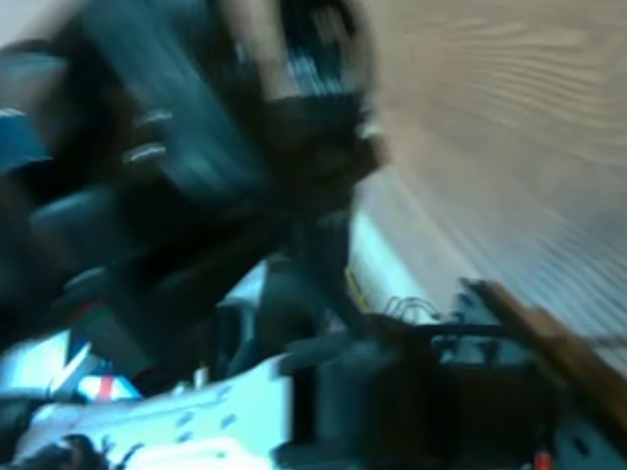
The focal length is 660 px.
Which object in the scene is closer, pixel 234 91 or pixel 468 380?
pixel 234 91

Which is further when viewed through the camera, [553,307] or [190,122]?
[553,307]

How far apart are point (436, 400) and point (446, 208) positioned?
296 mm

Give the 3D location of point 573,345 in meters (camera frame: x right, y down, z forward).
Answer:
(0.163, 0.070, 0.389)

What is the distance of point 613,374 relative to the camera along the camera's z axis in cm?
34.9

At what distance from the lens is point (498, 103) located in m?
0.53

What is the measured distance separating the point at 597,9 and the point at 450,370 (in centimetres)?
25.7

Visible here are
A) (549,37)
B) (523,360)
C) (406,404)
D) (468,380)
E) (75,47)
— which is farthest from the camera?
(549,37)

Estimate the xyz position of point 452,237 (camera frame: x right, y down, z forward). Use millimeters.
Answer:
(129, 2, 588)

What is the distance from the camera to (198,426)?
356 millimetres

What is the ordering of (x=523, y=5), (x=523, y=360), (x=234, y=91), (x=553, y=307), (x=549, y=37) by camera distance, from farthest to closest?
1. (x=523, y=5)
2. (x=549, y=37)
3. (x=553, y=307)
4. (x=523, y=360)
5. (x=234, y=91)

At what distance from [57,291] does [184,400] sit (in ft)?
0.64

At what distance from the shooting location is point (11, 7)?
2.602ft

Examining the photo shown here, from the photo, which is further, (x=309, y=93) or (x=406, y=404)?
(x=406, y=404)

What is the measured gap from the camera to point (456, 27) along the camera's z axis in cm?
64.1

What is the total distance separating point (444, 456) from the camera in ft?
1.11

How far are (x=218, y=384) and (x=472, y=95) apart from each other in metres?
0.36

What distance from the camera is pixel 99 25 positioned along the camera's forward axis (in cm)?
18.2

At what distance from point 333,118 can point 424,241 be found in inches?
18.77

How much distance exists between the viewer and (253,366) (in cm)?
36.4

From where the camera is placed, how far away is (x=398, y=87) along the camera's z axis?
797 millimetres

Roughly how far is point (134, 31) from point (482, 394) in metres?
0.27

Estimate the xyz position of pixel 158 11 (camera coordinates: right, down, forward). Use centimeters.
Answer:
(-3.5, -5.2, 16.0)
